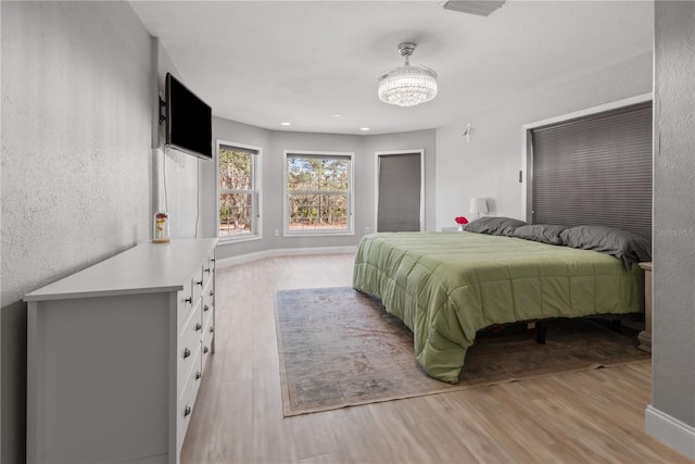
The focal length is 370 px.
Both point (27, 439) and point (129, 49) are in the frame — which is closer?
point (27, 439)

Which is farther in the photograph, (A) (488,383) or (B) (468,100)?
(B) (468,100)

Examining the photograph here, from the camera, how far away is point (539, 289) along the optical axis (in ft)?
8.01

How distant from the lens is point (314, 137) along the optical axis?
6898mm

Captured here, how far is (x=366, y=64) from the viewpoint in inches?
137

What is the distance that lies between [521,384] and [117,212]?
2.57m

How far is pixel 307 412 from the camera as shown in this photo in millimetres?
1840

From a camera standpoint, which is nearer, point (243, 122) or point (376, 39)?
point (376, 39)

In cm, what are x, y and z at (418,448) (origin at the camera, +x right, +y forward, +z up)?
(31, 158, -93)

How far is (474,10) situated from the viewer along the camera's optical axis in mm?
2439

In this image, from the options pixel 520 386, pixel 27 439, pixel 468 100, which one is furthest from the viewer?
pixel 468 100

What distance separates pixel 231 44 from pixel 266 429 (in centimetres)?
285

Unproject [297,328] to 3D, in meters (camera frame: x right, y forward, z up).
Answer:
(-0.42, 3.03, -0.80)

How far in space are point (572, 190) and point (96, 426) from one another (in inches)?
172

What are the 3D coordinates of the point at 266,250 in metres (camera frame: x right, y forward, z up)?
(-1.49, 6.74, -0.34)

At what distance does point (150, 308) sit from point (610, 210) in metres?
3.94

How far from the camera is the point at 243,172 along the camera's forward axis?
20.7ft

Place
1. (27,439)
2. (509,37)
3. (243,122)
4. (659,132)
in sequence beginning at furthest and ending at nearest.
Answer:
(243,122), (509,37), (659,132), (27,439)

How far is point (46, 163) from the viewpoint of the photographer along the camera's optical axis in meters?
1.41

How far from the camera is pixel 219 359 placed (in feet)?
8.04

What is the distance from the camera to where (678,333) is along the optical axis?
1.55m

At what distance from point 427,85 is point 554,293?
191cm

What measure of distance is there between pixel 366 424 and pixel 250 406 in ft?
2.01
